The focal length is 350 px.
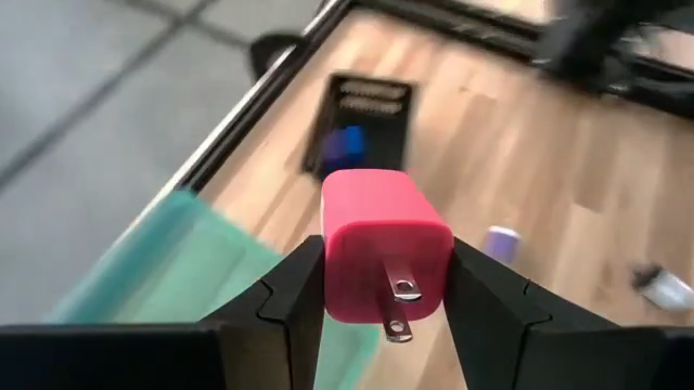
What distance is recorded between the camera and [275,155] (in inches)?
17.92

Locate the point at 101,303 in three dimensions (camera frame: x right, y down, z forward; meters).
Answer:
(-0.257, 0.109, 0.361)

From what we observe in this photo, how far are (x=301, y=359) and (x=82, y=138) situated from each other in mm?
1796

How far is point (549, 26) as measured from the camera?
0.52 metres

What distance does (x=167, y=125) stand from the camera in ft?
4.89

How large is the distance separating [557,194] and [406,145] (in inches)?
7.64

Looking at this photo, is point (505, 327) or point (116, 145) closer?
point (505, 327)

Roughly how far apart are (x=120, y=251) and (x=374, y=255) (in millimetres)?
372

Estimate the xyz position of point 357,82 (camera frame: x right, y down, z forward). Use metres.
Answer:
(0.011, -0.164, 0.494)

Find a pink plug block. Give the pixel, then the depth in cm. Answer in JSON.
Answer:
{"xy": [386, 260], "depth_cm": 8.8}

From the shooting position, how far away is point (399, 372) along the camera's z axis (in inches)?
13.38

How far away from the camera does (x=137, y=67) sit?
5.436 ft

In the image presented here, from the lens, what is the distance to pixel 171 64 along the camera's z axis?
166.0cm

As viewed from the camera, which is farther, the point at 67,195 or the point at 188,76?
the point at 188,76

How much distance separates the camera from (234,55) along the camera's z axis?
1.67 meters

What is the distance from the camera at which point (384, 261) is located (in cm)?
8.8

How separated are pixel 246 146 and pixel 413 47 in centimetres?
30.1

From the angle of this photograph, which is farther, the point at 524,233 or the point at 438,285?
the point at 524,233
